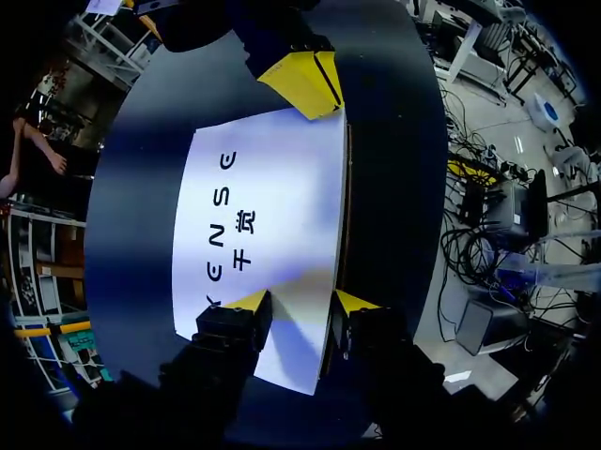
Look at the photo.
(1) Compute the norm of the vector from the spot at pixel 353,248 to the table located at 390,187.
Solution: Approximately 6.3 cm.
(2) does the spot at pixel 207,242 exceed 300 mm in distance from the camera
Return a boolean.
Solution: False
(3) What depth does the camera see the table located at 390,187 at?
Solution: 16.1 cm or so.
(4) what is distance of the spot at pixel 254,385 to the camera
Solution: The camera is 16.0 cm from the spot at pixel 254,385.
